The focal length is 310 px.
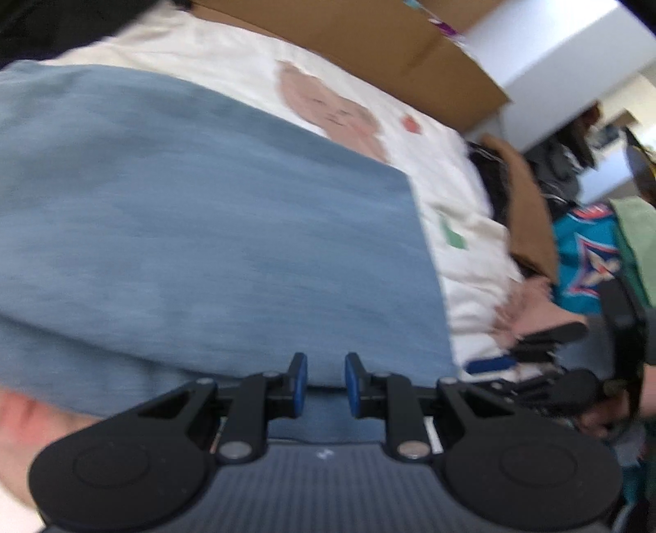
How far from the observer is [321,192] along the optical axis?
0.263m

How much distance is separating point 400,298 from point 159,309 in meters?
0.194

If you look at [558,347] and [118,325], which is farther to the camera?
[558,347]

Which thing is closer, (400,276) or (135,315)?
(135,315)

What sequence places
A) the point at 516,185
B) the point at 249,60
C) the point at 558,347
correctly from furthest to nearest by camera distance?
the point at 516,185, the point at 249,60, the point at 558,347

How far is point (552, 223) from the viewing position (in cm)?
64.2

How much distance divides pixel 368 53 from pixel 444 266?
0.494 meters

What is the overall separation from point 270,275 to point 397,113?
499mm

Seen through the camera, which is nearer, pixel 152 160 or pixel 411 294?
pixel 152 160

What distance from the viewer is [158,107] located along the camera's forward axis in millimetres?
160

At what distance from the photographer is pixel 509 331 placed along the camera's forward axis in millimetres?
401

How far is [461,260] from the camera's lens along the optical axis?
1.270 feet

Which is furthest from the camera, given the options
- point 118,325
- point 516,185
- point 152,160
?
point 516,185

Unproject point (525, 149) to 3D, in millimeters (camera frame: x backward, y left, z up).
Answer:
(-669, -569, 394)

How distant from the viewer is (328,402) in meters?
0.190

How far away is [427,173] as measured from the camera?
461mm

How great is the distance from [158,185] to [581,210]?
2.887ft

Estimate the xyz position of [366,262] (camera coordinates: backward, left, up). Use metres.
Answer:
(-0.255, -0.033, 0.019)

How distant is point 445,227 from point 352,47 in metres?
0.442

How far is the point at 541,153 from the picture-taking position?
2.657 ft

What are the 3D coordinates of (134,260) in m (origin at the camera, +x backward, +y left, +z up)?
(-0.144, 0.109, 0.014)

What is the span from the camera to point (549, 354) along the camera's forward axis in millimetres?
219

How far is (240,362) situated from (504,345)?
14.81 inches
